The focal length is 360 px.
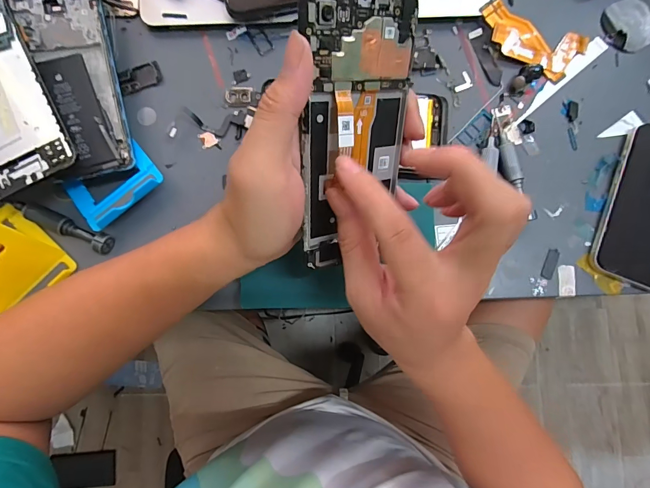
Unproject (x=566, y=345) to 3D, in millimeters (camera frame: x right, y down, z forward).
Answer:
(715, 302, 1055)

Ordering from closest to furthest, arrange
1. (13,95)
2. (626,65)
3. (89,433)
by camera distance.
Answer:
(13,95) < (626,65) < (89,433)

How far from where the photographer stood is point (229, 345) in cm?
53.5

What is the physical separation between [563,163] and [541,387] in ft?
3.072

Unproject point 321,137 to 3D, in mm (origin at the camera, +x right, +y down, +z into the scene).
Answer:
(-2, -61, 212)

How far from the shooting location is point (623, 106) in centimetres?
36.0

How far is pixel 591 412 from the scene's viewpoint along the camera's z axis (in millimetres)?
1025

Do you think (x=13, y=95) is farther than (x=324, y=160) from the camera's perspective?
Yes

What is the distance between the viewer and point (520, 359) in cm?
53.6

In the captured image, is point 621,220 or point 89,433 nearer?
point 621,220

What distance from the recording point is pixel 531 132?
34.8 cm

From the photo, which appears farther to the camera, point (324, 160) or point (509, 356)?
point (509, 356)

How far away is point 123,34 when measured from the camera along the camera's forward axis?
337 mm

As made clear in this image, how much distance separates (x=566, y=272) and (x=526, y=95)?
17.0cm

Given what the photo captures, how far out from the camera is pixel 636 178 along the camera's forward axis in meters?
0.333

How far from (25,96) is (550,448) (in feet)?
1.714

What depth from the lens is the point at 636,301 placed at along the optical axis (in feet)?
3.569

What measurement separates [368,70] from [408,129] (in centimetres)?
4.6

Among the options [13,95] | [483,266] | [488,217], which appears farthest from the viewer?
[13,95]

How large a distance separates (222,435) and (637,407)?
3.937 feet

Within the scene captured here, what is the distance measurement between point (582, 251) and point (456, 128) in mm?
162

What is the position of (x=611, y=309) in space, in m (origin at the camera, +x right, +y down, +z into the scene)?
(0.857, 0.199, 1.077)

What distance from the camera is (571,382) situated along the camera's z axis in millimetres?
1037
